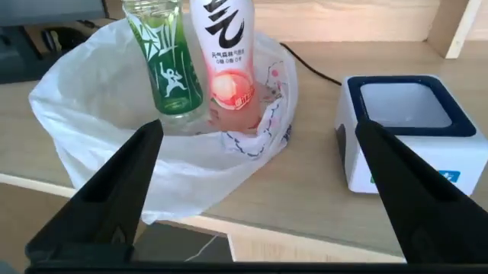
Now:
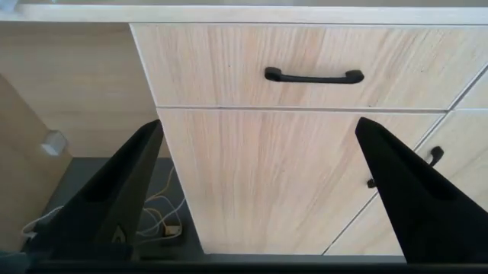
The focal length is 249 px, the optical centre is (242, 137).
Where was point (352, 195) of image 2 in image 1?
out of view
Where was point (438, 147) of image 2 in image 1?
out of view
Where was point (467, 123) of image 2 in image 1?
out of view
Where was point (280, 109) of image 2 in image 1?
out of view
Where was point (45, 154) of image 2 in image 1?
hidden
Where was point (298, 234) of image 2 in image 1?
out of view
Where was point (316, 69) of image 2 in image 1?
out of view
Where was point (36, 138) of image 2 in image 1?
hidden
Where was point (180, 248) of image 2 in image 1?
out of view
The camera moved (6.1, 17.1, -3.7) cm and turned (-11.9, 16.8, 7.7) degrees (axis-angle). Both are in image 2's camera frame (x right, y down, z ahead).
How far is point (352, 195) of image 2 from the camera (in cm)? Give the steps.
Same point in image 1: out of view, so can't triangulate
Depth ≈ 68.0 cm
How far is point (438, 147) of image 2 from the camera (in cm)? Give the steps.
Same point in image 1: out of view, so can't triangulate
Depth ≈ 51.8 cm
